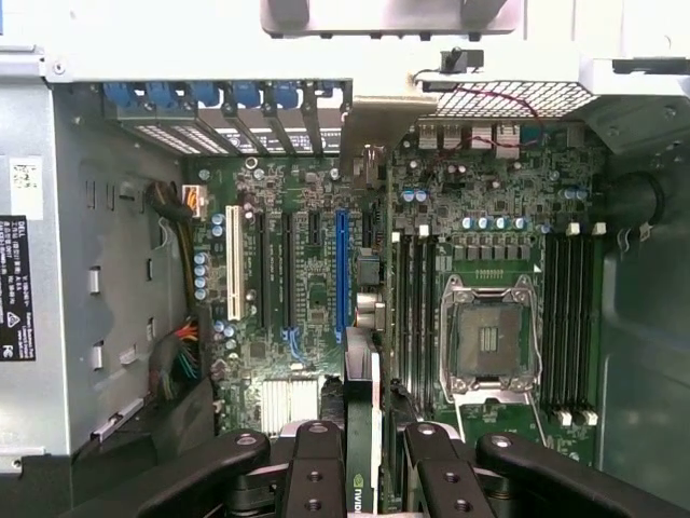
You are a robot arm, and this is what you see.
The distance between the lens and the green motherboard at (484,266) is three hundred thirty-three millimetres.
